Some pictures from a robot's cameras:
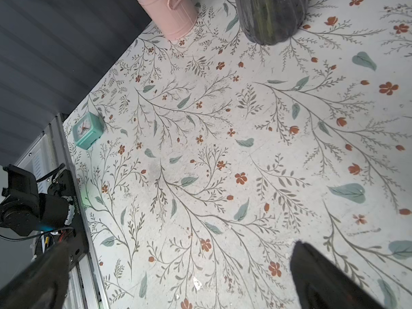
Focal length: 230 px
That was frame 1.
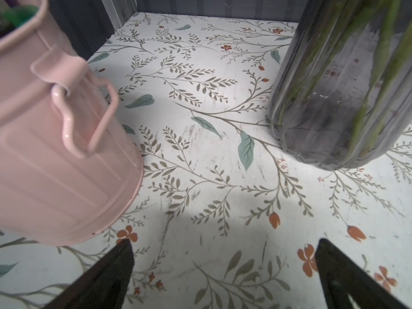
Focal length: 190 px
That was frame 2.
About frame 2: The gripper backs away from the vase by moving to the left.
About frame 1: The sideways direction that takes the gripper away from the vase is left.
